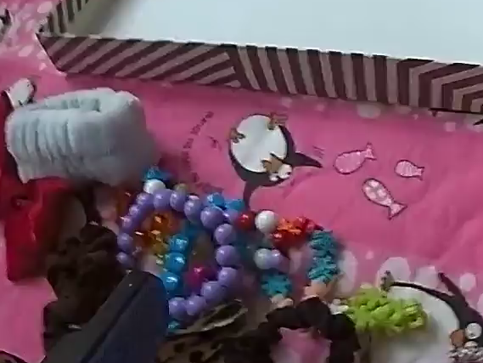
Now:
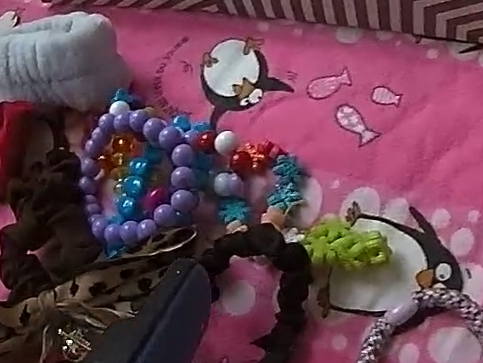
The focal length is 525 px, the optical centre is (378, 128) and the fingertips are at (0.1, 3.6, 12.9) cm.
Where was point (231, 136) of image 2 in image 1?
[272, 215]
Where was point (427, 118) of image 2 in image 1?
[449, 189]
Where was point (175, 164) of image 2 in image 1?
[218, 243]
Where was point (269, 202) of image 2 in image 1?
[311, 276]
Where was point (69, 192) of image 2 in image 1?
[113, 270]
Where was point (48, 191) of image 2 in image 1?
[95, 270]
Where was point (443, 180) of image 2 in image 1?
[468, 247]
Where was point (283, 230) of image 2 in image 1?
[328, 303]
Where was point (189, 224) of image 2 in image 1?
[234, 298]
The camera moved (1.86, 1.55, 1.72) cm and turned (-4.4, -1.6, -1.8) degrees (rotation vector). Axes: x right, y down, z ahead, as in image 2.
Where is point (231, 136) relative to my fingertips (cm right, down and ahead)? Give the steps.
In image 1: (272, 215)
Lens distortion: small
With the camera's turn undone = (272, 215) rotated by (4.4, 1.6, 1.8) degrees = (286, 171)
Shift in x = 286 − 231 = 55 px
Pixels from centre = 286 − 378 = -92 px
Depth = (focal length × move right − pixels from centre × move ahead) / shift = (525 × 1.86 − (-92) × 1.72) / 55 = (976.5 − (-158.24)) / 55 = 1134.74 / 55 = 20.6 cm
Right of the camera ≈ -5.9 cm
Down from the camera ≈ 0.3 cm
From the fingertips = (right, down, depth) − fingertips = (-5.9, 0.3, 20.6) − (0.1, 3.6, 12.9) = (-6.0, -3.3, 7.7) cm
Would the fingertips close on that exact spot? no
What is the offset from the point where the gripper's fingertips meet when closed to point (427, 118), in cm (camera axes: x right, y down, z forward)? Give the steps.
In image 1: (449, 189)
Lens distortion: small
With the camera's turn undone = (449, 189) rotated by (4.4, 1.6, 1.8) degrees = (462, 151)
Shift in x = 462 − 427 = 35 px
Pixels from centre = 462 − 378 = 84 px
Depth = (focal length × move right − pixels from centre × move ahead) / shift = (525 × 1.86 − 84 × 1.72) / 35 = (976.5 − 144.48) / 35 = 832.02 / 35 = 23.8 cm
Right of the camera = (x − centre x) × depth / focal length = (427 − 378) × 23.8 / 525 = 2.2 cm
Down from the camera = (y − centre y) × depth / focal length = (118 − 128) × 23.8 / 525 = -0.5 cm
From the fingertips = (right, down, depth) − fingertips = (2.2, -0.5, 23.8) − (0.1, 3.6, 12.9) = (2.1, -4.1, 10.9) cm
Would the fingertips close on that exact spot? no
